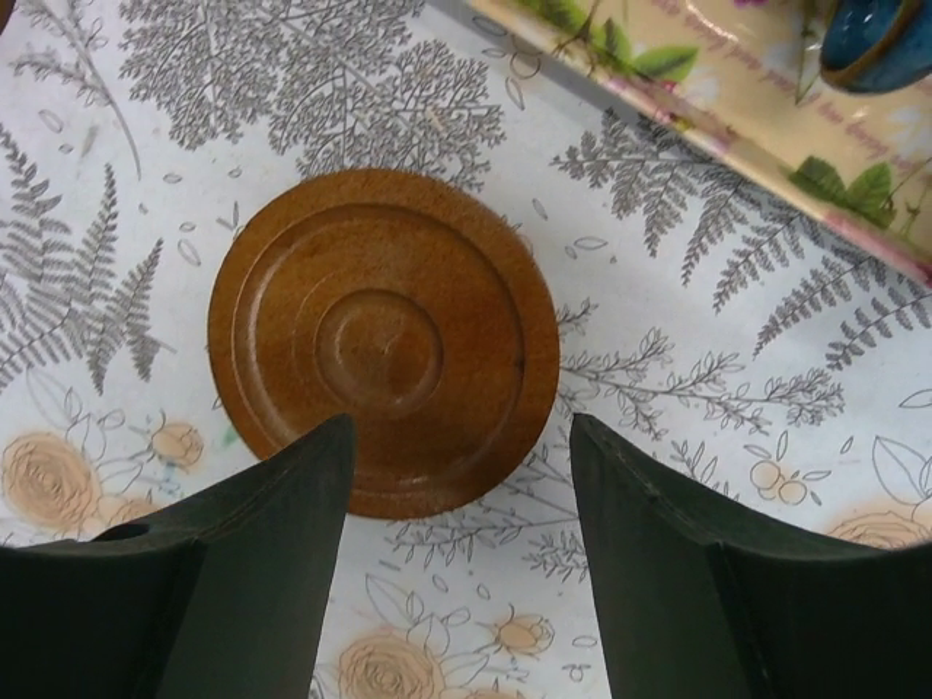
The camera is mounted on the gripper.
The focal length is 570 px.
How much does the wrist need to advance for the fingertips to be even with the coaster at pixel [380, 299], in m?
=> approximately 0.044 meters
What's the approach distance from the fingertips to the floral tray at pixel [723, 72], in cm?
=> approximately 7.6 centimeters
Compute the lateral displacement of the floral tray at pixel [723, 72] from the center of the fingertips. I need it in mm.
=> right 70 millimeters
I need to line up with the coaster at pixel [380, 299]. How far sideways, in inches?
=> left 1.0 inches
